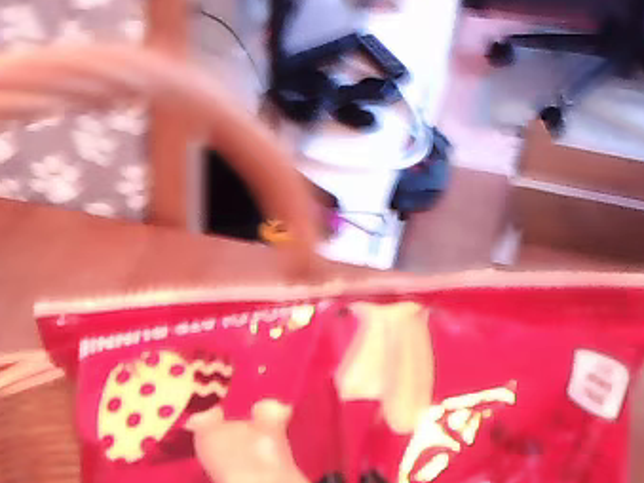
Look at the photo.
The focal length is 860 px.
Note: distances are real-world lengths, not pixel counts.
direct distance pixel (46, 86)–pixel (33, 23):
0.39 m
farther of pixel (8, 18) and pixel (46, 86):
Pixel (8, 18)
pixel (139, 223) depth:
0.56 m
